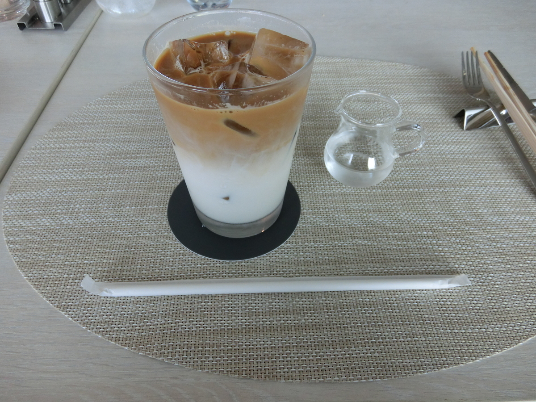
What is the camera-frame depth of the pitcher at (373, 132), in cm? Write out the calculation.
Opposite edges: (330, 173), (399, 105)
Physical size parallel to the image plane ≈ 7.1 cm
Apparent size = √((399 - 330)² + (173 - 105)²) = 97 px
Focal length ≈ 390 px
Distance from the camera = focal length · physical size / apparent size = 390 · 7.1 / 97 = 28.5 cm
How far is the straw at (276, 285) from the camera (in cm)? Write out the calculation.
Opposite edges: (82, 287), (471, 282)
Physical size parallel to the image plane ≈ 24.0 cm
Apparent size = √((471 - 82)² + (287 - 282)²) = 389 px
Distance from the camera = focal length · physical size / apparent size = 390 · 24.0 / 389 = 24.1 cm
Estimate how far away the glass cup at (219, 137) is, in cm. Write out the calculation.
Opposite edges: (230, 8), (230, 237)
Physical size parallel to the image plane ≈ 14.1 cm
Apparent size = 237 - 8 = 229 px
Distance from the camera = focal length · physical size / apparent size = 390 · 14.1 / 229 = 24.0 cm
